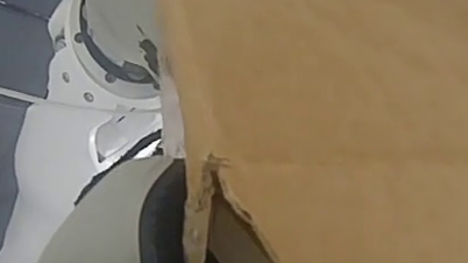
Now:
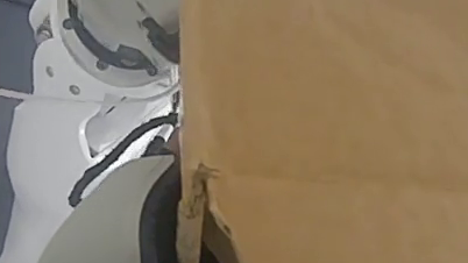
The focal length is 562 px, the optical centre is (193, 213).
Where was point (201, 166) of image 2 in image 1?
moved
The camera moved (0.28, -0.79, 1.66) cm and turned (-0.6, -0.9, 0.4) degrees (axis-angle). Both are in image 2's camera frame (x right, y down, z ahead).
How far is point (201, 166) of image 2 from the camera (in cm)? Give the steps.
Same point in image 1: it moved, so can't triangulate
Depth ≈ 9.5 cm
